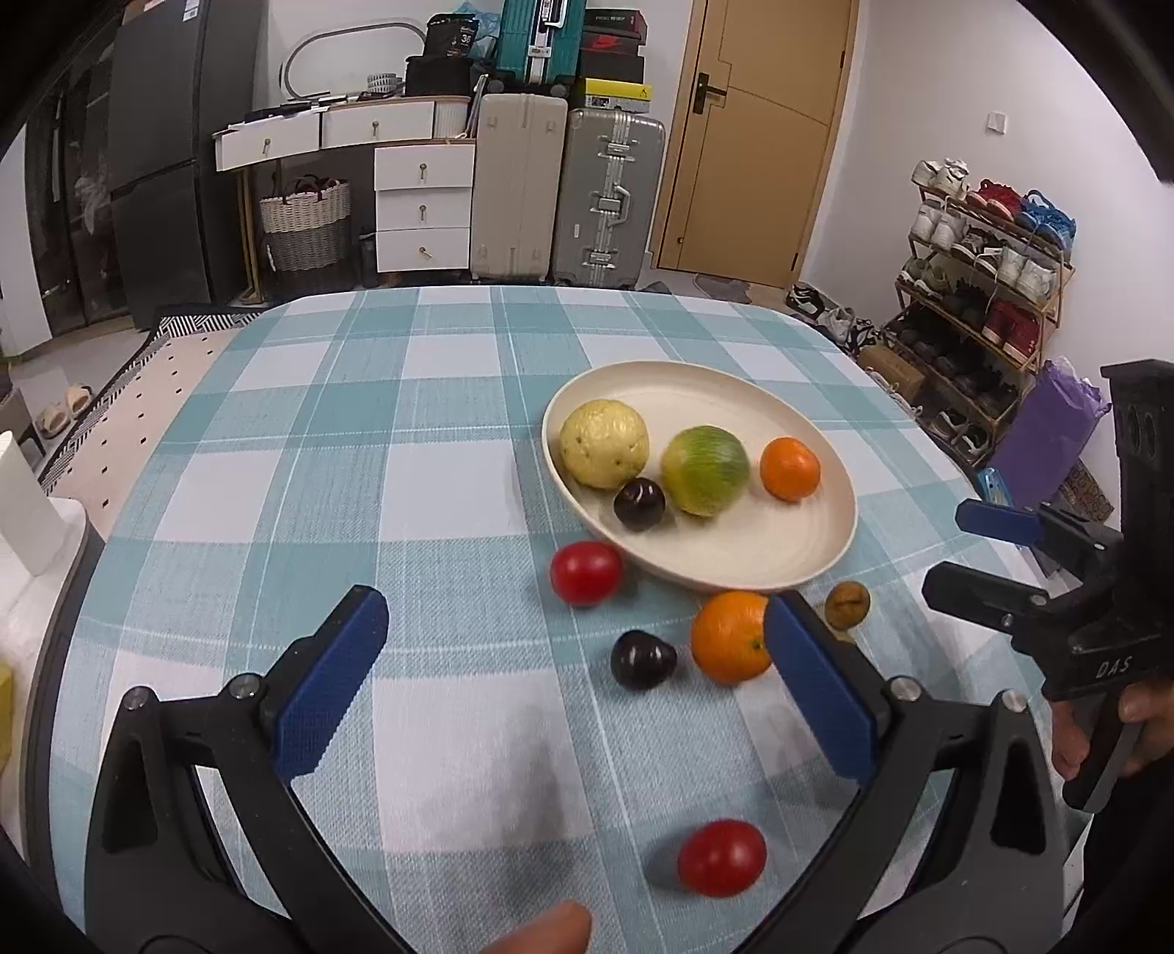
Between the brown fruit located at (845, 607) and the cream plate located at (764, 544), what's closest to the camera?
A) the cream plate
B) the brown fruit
B
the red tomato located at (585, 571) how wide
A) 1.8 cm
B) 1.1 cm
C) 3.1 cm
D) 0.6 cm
C
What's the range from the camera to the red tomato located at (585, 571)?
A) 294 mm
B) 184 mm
B
